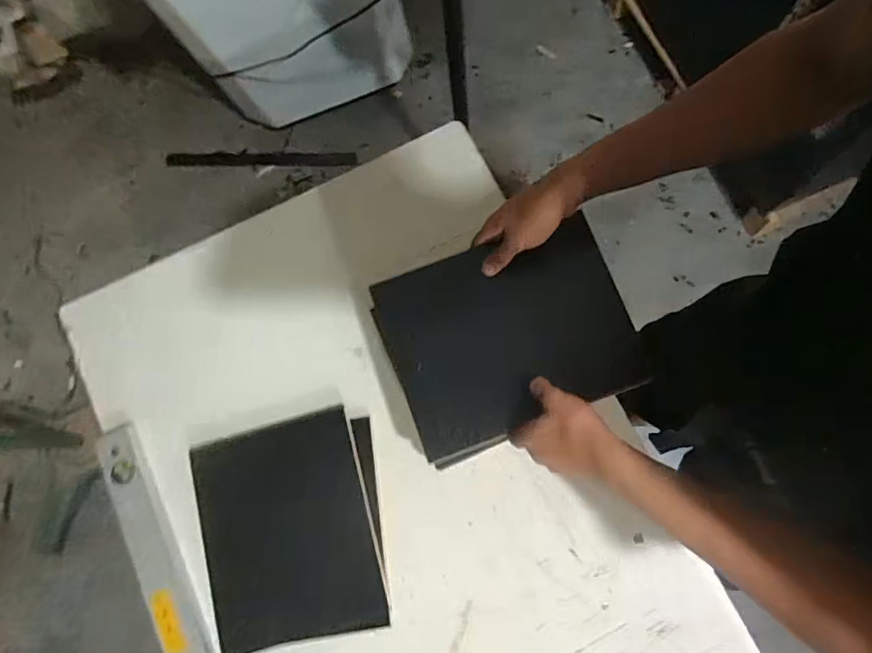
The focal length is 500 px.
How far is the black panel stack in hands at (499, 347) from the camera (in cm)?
63.6
